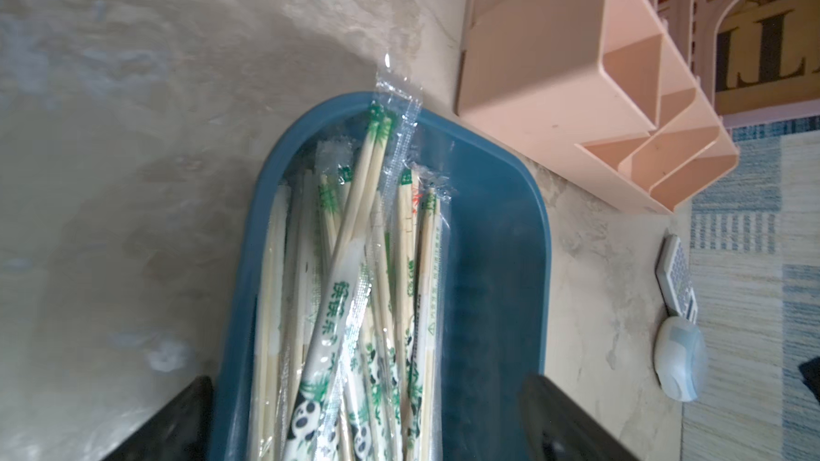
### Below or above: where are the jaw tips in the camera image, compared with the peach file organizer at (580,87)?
In the camera image, the jaw tips are below the peach file organizer at (580,87).

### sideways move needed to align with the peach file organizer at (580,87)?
Roughly 4.2 in right.

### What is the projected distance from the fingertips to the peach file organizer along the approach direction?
Around 4.3 in to go.

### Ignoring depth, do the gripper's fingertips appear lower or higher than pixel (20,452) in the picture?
In the picture, the gripper's fingertips appear higher than pixel (20,452).

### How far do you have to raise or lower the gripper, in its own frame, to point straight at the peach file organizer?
2.8 in up in the wrist view.

